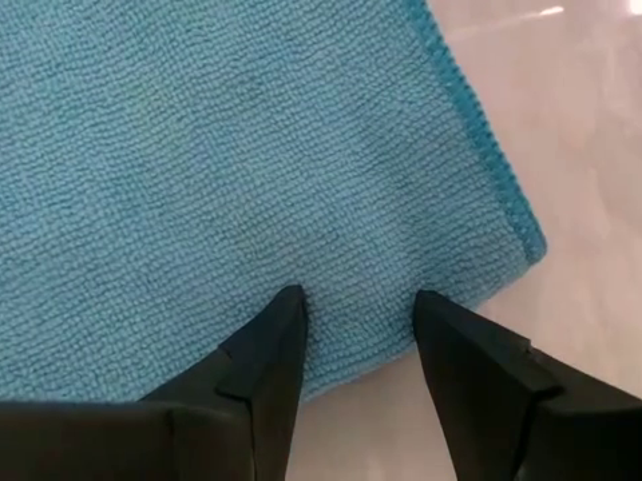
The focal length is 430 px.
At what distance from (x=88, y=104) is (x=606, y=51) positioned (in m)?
0.144

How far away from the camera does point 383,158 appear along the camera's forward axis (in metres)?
0.117

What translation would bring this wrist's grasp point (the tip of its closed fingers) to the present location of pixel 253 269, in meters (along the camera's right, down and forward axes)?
(-0.027, -0.013, 0.001)

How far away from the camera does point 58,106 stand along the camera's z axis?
11.6 cm

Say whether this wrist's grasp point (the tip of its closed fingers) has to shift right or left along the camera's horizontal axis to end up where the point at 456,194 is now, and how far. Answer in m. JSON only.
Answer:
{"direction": "right", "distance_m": 0.025}

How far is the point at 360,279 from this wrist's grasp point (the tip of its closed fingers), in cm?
1.0

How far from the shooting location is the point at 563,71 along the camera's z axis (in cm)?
12.0

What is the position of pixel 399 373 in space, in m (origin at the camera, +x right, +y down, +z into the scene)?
(0.019, 0.033, 0.107)

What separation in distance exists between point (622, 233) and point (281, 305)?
9.3 cm

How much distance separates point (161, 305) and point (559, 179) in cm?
10.9

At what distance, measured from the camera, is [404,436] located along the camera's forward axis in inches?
4.08

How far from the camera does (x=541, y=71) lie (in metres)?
0.119

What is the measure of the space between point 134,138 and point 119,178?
0.45 inches

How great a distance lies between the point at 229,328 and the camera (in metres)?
0.109

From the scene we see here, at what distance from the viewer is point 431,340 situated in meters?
0.095

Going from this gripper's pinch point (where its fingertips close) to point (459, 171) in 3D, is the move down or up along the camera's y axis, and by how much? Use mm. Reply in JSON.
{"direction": "up", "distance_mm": 38}

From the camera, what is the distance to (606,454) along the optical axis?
1.78 inches

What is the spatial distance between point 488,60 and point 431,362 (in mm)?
82

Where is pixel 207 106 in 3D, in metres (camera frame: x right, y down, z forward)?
(-0.030, -0.036, 0.116)

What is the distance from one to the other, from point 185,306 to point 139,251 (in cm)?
1.9

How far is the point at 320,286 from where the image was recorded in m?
0.110

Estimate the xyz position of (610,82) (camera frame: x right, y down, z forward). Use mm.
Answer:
(81, -44, 121)
